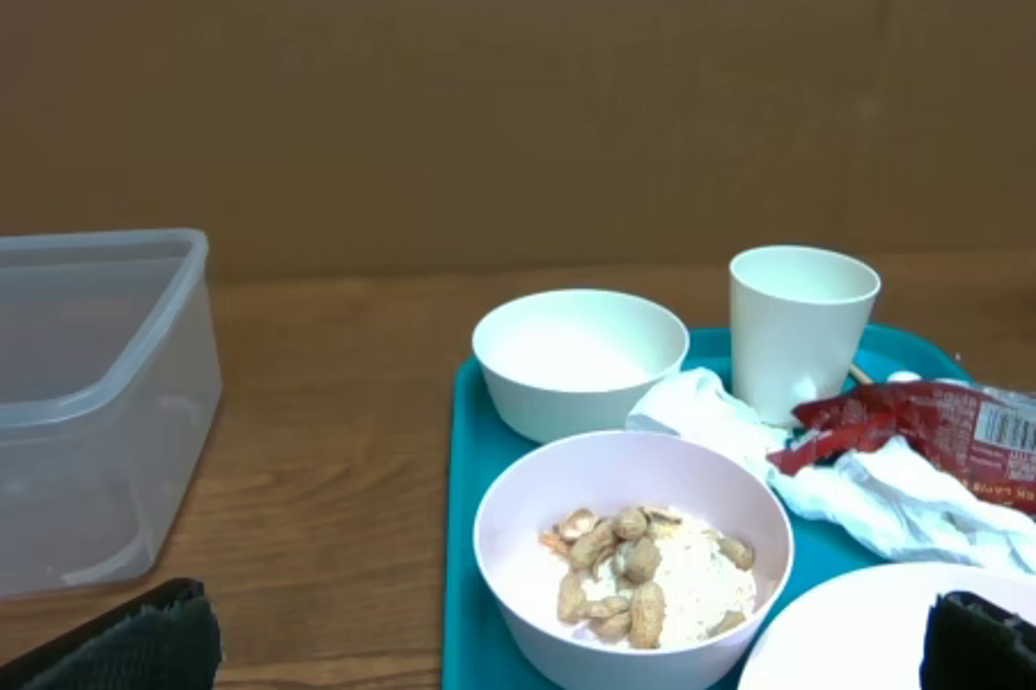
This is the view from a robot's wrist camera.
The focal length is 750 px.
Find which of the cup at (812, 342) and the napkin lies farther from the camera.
the cup
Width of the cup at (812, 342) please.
roughly 63 mm
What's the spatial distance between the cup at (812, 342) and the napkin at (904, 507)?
roughly 94 mm
